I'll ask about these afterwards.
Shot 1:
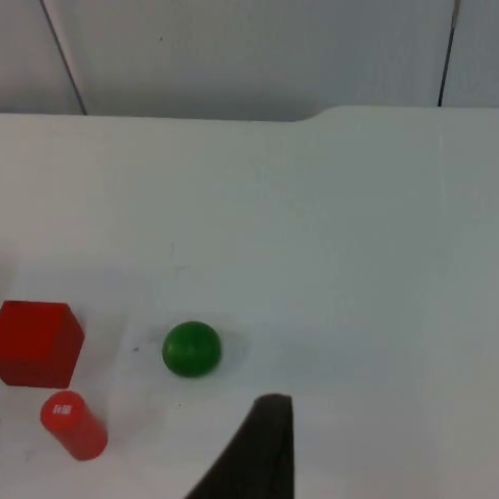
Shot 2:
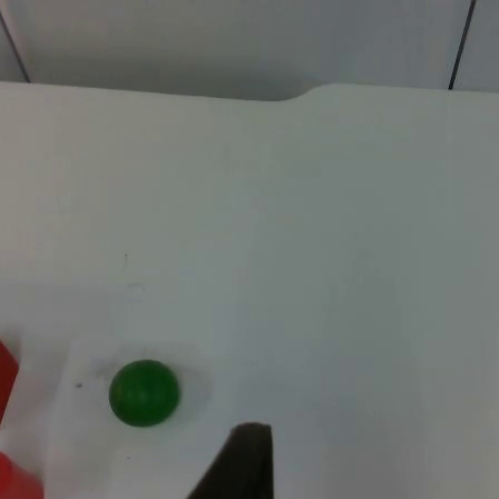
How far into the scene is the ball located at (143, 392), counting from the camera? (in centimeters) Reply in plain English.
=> The ball located at (143, 392) sits about 43.3 cm away.
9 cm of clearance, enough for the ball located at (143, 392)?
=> Yes.
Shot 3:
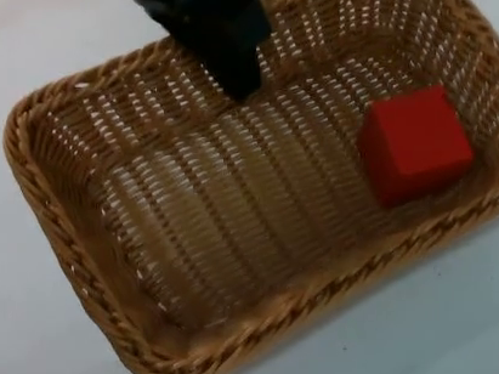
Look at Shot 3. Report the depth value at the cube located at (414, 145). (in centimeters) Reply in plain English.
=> Around 45.5 cm.
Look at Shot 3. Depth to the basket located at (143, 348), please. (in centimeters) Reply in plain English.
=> It's 39.0 cm away.
